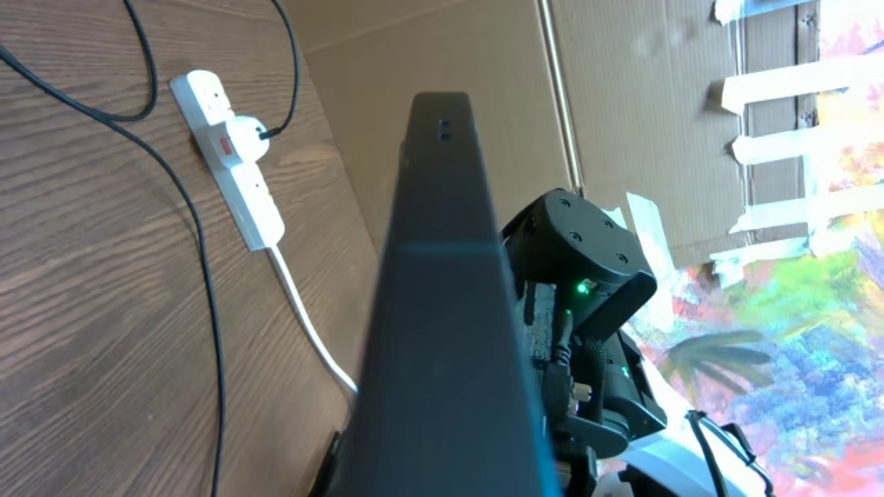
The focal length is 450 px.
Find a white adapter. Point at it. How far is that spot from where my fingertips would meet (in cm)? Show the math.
Where the fingertips would meet: pixel (438, 408), depth ≈ 9.5 cm
White adapter: pixel (235, 147), depth ≈ 46.9 cm
Ahead = object depth - fingertip depth = 46.9 - 9.5 = 37.4 cm
Right of the fingertips ≈ -21.7 cm
Down from the fingertips ≈ -14.1 cm
Total distance = sqrt(ahead^2 + right^2 + down^2) = sqrt(37.4^2 + (-21.7)^2 + (-14.1)^2) = 45.5 cm
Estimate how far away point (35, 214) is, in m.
0.309
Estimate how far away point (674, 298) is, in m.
0.997
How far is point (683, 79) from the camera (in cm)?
81.0
